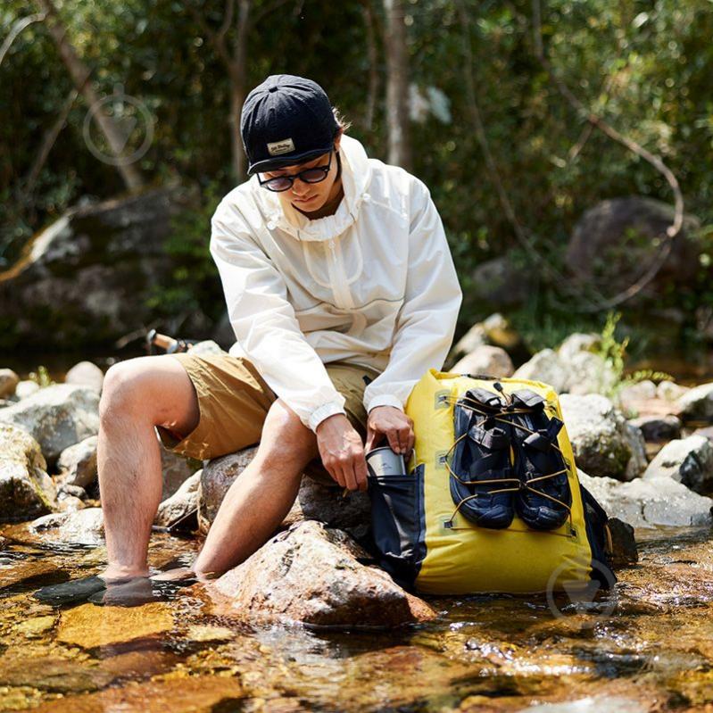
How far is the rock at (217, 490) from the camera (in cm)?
358.6
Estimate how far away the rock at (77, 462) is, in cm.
463.3
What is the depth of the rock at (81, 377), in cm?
734.4
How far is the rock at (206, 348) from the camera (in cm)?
438.3
